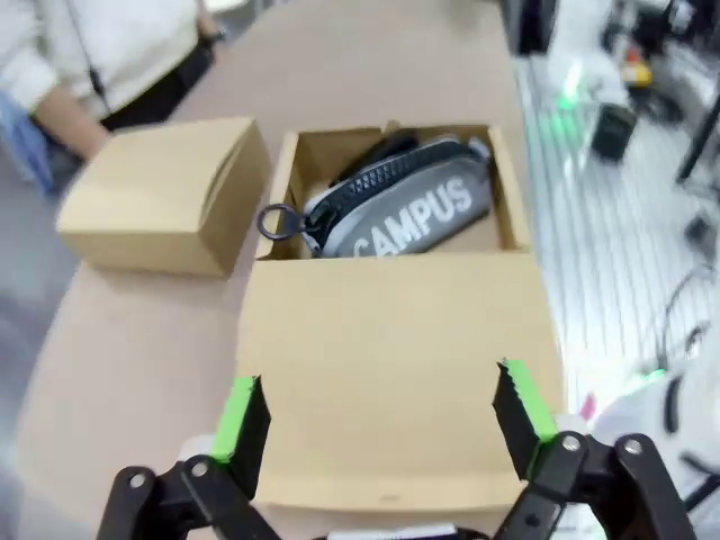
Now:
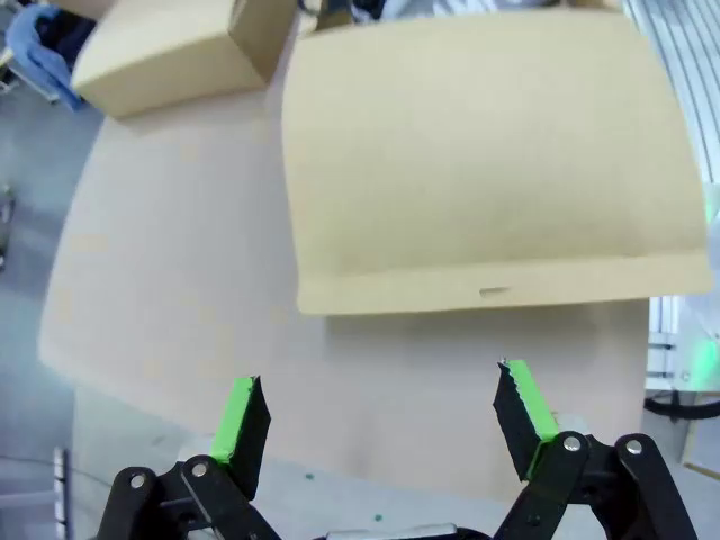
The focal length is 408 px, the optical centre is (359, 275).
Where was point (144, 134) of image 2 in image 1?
[115, 290]
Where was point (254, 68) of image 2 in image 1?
[216, 263]
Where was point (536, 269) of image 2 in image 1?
[419, 486]
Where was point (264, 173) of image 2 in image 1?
[217, 361]
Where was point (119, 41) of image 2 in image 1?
[102, 201]
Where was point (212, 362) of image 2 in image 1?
hidden
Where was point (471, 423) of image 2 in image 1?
out of view
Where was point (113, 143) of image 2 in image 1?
[85, 288]
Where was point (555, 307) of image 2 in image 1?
hidden
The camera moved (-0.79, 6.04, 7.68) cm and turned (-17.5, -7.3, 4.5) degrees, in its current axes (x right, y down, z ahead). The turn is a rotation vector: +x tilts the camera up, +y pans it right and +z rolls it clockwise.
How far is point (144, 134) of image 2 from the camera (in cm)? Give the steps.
In image 1: (115, 290)
Lens distortion: too large to triangulate
Estimated depth ≈ 41.4 cm
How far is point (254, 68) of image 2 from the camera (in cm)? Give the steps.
In image 1: (216, 263)
Lens distortion: too large to triangulate
Estimated depth ≈ 34.2 cm
